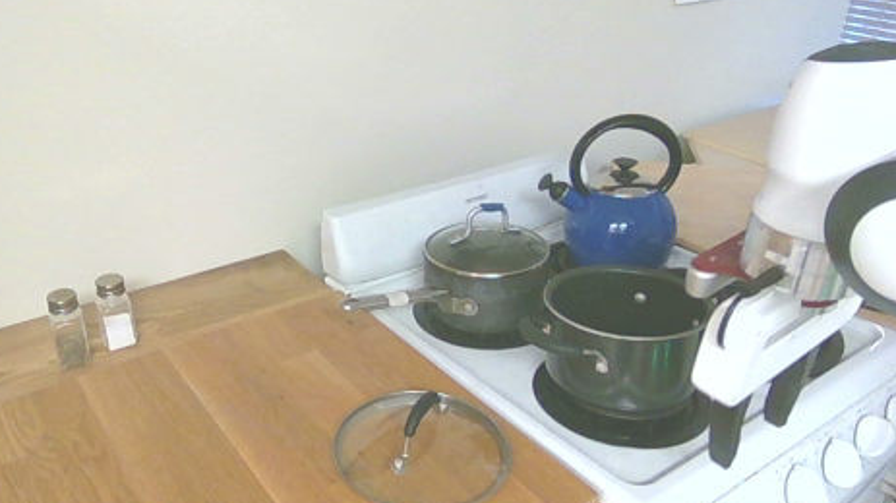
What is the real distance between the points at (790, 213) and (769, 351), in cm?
10.5
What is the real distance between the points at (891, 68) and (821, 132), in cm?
5.4
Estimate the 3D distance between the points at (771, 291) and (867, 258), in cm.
13.3
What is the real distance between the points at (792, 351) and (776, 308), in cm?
7.0
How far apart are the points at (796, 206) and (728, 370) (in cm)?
12.8
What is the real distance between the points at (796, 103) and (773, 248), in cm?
10.7
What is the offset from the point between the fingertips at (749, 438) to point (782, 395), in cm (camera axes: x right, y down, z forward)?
3.3, -3.6, 0.6
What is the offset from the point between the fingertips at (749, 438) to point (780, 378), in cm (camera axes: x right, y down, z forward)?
2.9, -5.3, 0.3
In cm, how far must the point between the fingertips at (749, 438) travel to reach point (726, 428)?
6.9
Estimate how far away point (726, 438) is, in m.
0.642
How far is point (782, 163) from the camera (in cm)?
55.3
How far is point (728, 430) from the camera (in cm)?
63.6
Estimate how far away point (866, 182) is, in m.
0.455
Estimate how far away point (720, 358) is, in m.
0.572
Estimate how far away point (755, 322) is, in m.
0.554
